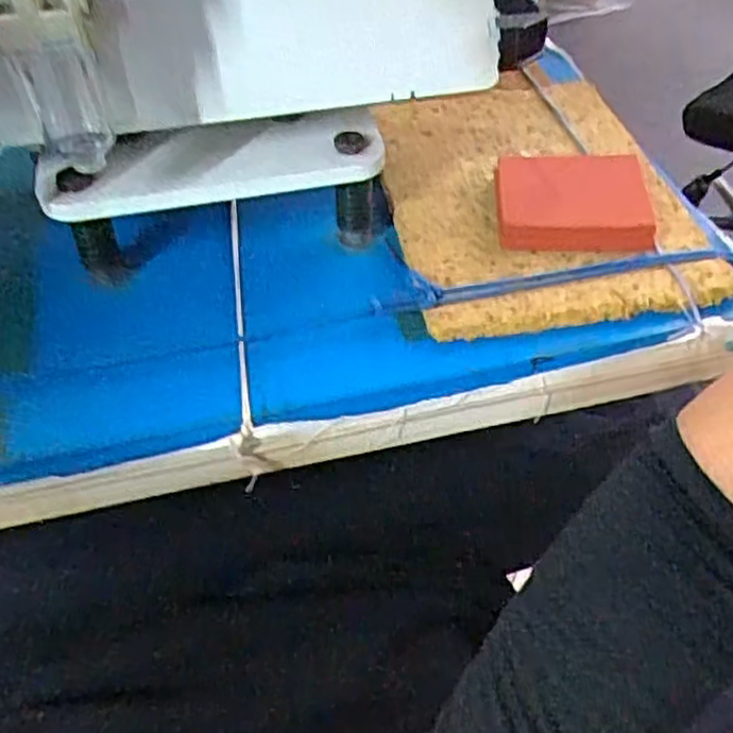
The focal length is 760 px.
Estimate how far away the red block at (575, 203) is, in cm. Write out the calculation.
Endpoints: (495, 205), (653, 205)
Real size ≈ 10.0 cm
Size in pixels = 653 - 495 = 158 px
Depth = focal length · real size / size in pixels = 760 · 10.0 / 158 = 48.1 cm
